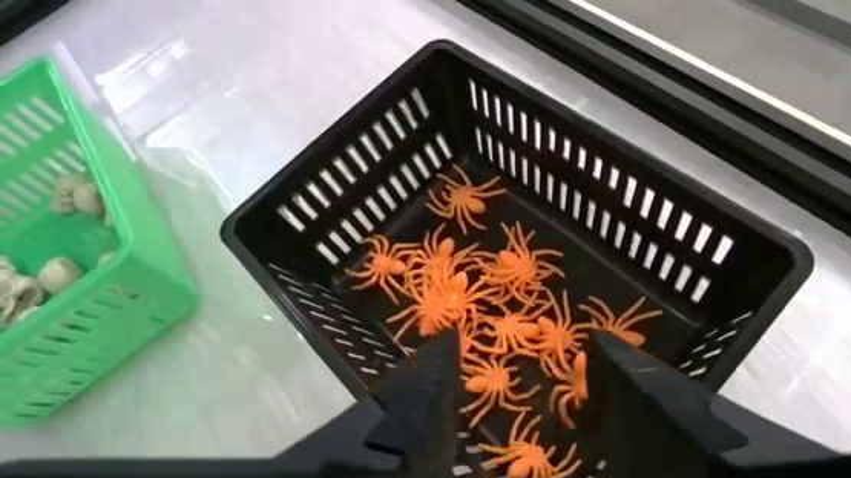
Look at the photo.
**Question:** Quick one: lateral offset from the jaws to the green bin seen at (77, 331) in cm? Leave out the unit. Use signs: + is right.
**Answer:** -17

**Question:** Determine the axial distance between the fingertips and the green bin seen at (77, 331). Use cm. Leave out the unit.
**Answer:** 7

